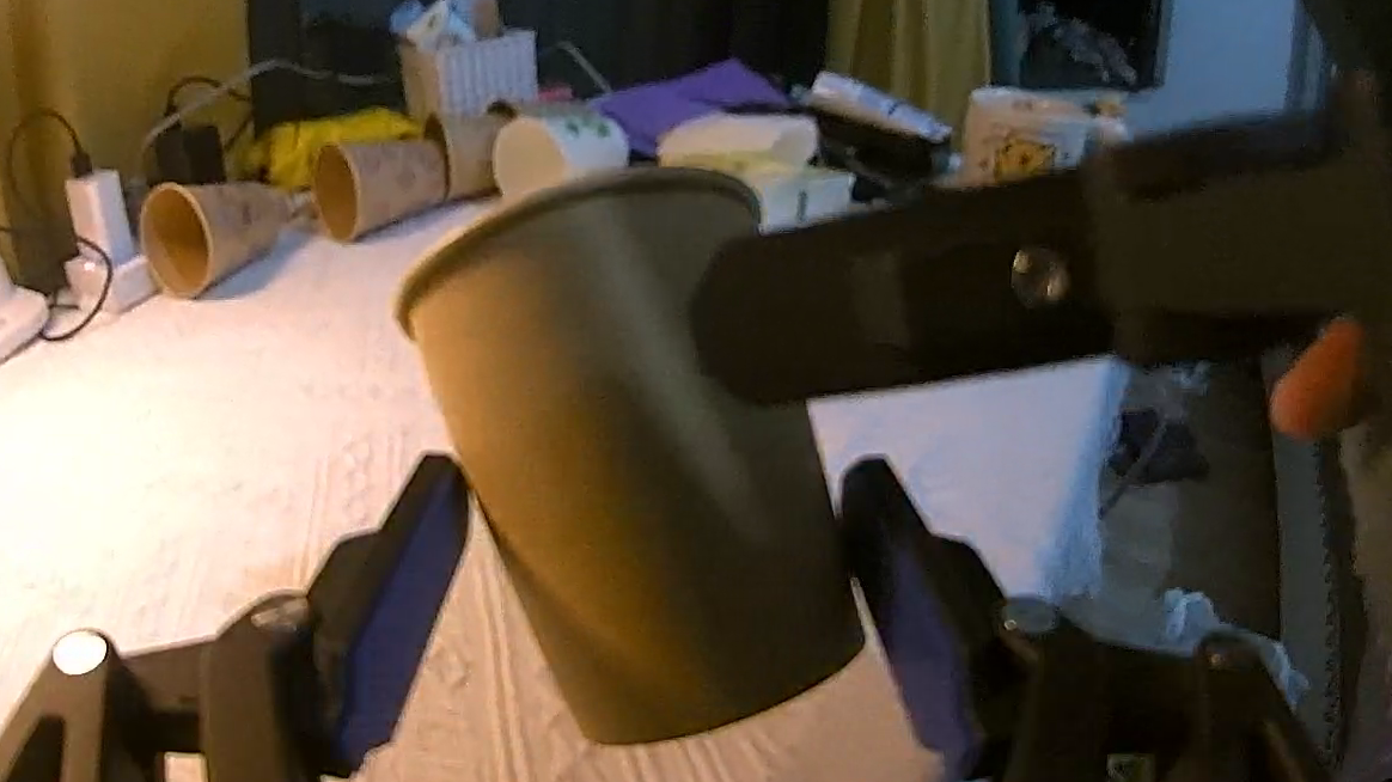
Pushing the plain tan paper cup at (x=658, y=511) over toward the plain brown paper cup at (x=200, y=236): right or left, camera view?
left

Suppose a cable pulls the plain tan paper cup at (x=658, y=511) and the plain brown paper cup at (x=200, y=236) toward the lens at the same speed. Does the plain tan paper cup at (x=658, y=511) arrive first?
yes

Suppose the plain brown paper cup at (x=200, y=236) and the plain tan paper cup at (x=658, y=511) were shifted, keeping their distances from the camera, so it looked straight through both. Which would be at the back, the plain brown paper cup at (x=200, y=236) or the plain tan paper cup at (x=658, y=511)?
the plain brown paper cup

To touch the plain brown paper cup at (x=200, y=236) and then the plain tan paper cup at (x=658, y=511), should the gripper travel to the right or left?
right

